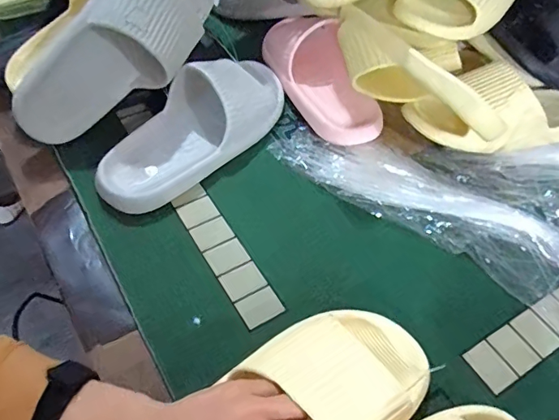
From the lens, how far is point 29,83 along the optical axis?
0.47 m

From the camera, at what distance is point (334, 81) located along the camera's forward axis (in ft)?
1.93

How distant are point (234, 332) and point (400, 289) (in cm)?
16.8

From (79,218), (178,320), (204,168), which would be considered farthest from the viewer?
(204,168)

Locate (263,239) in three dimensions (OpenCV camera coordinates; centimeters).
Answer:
(-1.8, 3.0, 47.4)

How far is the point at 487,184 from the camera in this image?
1.731 feet

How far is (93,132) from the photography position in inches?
20.35

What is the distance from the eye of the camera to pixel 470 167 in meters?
0.55

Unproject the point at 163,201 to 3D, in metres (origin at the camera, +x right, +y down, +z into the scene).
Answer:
(-0.124, -0.010, 0.480)

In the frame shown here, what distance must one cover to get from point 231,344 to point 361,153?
0.26 m

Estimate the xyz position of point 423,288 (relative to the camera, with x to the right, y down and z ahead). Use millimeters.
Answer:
(138, 76, 464)

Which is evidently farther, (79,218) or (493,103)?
(493,103)

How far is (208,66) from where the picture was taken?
535 millimetres

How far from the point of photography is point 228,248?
46.5 cm

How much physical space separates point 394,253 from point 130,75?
1.161ft

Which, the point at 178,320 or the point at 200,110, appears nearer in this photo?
the point at 178,320

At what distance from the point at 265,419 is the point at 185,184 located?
268mm

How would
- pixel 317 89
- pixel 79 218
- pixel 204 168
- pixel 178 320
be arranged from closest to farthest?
1. pixel 178 320
2. pixel 79 218
3. pixel 204 168
4. pixel 317 89

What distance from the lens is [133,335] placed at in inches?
15.83

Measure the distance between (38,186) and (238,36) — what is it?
0.37 m

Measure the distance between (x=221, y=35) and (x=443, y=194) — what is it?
334 millimetres

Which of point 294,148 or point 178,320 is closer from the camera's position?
point 178,320

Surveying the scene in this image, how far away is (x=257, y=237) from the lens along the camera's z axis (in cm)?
47.4
